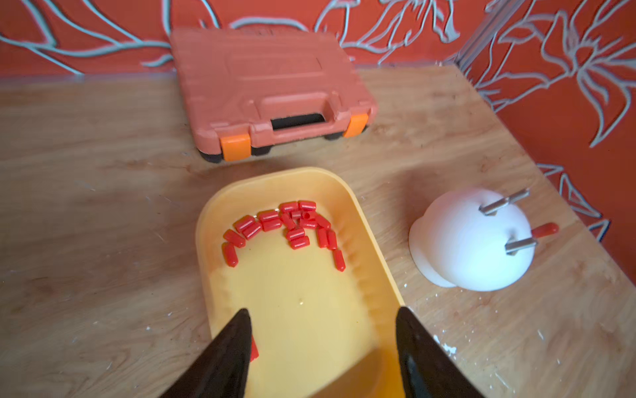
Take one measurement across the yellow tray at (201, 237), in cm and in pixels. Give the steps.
Physical size ≈ 17.5 cm
Opposite edges: (206, 307), (391, 276)
Size in pixels = sqrt((391 - 206)^2 + (307 - 276)^2) = 188 px
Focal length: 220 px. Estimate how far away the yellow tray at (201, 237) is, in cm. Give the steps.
Distance = focal length * physical size / size in pixels = 220 * 17.5 / 188 = 20.5 cm
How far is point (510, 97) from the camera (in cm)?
60.9
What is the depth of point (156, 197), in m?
0.26
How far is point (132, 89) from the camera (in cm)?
31.8
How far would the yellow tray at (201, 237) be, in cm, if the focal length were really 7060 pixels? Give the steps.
Distance = focal length * physical size / size in pixels = 7060 * 17.5 / 188 = 657.2 cm
